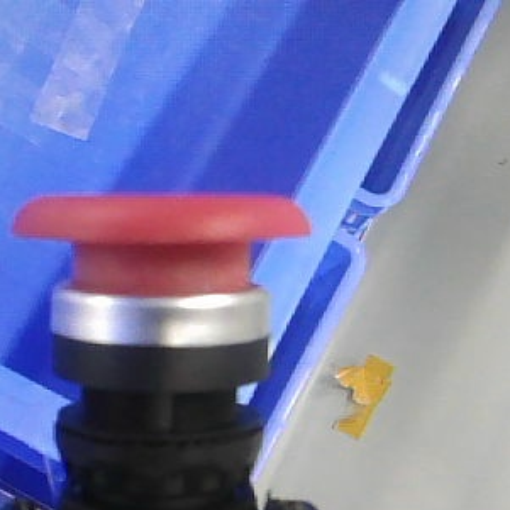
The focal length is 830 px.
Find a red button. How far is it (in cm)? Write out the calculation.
Location: (139, 244)
Edge pixels: (161, 195), (161, 295)
Apparent size = 295 - 195 = 100 px
Actual size: about 1.1 cm
Distance from the camera = focal length * actual size / apparent size = 830 * 1.1 / 100 = 9.1 cm
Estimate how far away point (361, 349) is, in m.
1.24
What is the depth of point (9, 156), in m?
0.41
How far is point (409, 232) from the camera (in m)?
1.30
